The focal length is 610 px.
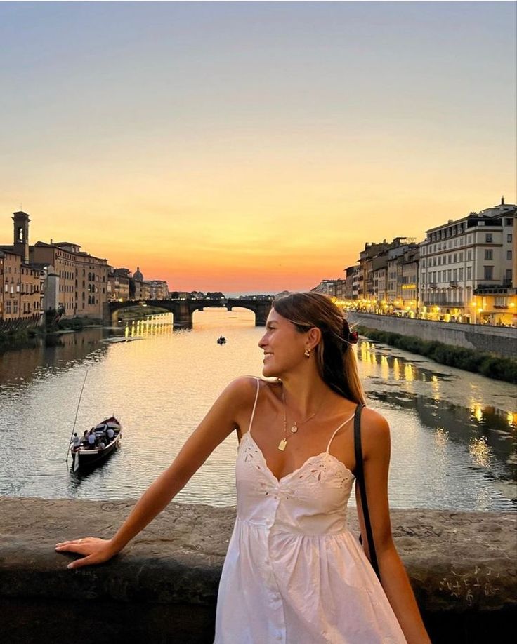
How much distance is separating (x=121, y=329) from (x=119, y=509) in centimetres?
7296

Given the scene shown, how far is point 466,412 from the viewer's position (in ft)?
71.1

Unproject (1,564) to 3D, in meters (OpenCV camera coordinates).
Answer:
(-0.70, 0.66, 1.65)

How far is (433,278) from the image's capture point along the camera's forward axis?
5909 cm

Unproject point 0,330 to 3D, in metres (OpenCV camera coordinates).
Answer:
(-20.90, 0.71, 49.47)

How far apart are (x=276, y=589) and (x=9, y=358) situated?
38877mm

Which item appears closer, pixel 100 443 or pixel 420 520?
pixel 420 520

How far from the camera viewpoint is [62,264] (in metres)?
75.8

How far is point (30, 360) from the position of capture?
36.1 metres

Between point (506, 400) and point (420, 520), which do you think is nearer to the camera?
point (420, 520)

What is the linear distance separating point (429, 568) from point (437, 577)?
0.10ft

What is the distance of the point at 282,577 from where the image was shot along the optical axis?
132 cm

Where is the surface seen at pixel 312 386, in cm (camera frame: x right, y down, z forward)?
(14, 17, 158)

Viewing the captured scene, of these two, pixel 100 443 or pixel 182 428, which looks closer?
pixel 100 443

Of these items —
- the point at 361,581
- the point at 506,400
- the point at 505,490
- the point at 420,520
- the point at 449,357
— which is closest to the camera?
the point at 361,581

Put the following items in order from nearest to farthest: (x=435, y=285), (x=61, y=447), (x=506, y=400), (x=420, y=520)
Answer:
1. (x=420, y=520)
2. (x=61, y=447)
3. (x=506, y=400)
4. (x=435, y=285)

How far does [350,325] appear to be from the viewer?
1.78 metres

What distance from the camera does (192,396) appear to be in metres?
25.2

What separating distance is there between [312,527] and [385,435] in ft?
0.90

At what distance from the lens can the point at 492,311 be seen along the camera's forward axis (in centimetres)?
4584

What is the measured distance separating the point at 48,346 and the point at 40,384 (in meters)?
18.5

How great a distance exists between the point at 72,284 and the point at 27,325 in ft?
75.8

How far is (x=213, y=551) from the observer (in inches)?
68.7
